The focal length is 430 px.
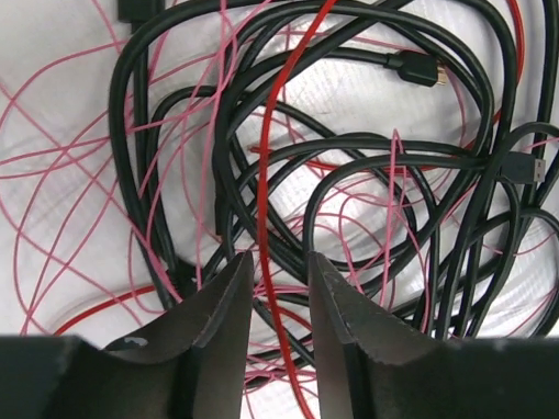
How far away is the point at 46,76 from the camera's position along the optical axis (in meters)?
0.188

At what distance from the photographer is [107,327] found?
0.229 metres

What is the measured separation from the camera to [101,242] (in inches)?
8.46

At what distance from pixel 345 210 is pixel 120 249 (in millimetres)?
119

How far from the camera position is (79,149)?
0.656 feet

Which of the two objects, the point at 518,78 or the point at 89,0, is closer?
the point at 89,0

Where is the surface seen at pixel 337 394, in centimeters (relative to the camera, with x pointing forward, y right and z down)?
(7.1, 1.0, 3.1)

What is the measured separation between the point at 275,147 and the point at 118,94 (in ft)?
0.265

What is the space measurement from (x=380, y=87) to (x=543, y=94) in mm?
90

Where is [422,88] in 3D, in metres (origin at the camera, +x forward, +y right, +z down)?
(0.223, 0.074, -0.063)

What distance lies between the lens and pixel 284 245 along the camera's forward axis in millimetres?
213

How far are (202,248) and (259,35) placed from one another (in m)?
0.108

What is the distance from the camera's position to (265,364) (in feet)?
0.800

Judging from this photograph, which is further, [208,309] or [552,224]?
[552,224]

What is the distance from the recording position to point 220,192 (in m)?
0.203

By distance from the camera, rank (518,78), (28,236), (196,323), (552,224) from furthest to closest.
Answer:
(552,224), (518,78), (28,236), (196,323)

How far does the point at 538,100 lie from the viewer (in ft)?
0.778
